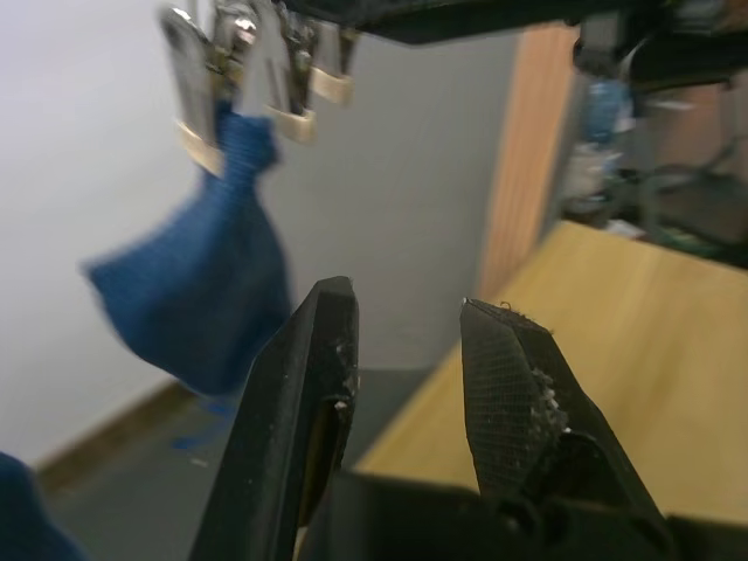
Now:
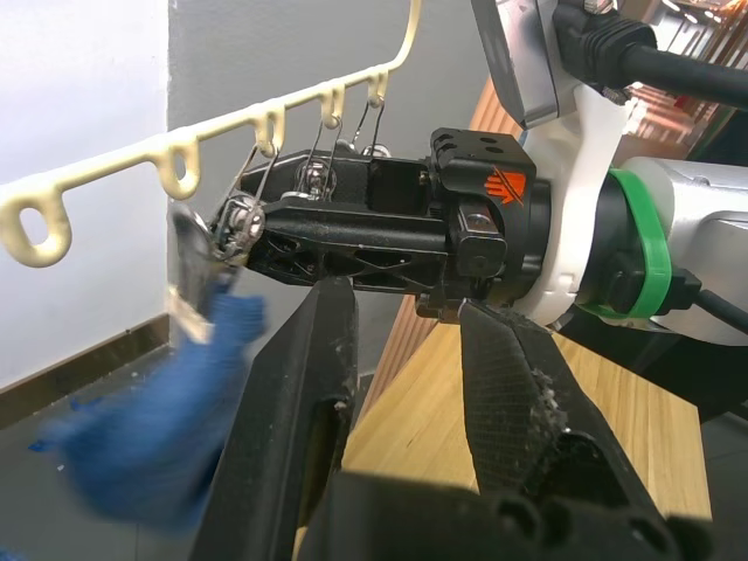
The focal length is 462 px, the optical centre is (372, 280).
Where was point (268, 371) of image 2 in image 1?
on the gripper
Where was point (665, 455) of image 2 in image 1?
out of view
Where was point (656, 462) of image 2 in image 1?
out of view
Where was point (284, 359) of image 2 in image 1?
on the gripper
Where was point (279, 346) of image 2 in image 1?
on the gripper
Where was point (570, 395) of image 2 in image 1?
on the gripper
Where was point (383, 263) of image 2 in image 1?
moved
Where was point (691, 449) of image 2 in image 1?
out of view
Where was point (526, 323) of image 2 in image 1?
on the gripper
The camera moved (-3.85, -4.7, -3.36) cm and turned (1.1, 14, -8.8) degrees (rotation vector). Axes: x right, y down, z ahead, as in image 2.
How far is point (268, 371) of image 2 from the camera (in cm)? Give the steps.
In image 1: it moves with the camera, so can't triangulate
Depth ≈ 6.9 cm
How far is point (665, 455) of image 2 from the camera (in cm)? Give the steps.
In image 1: out of view, so can't triangulate
Depth ≈ 44.3 cm
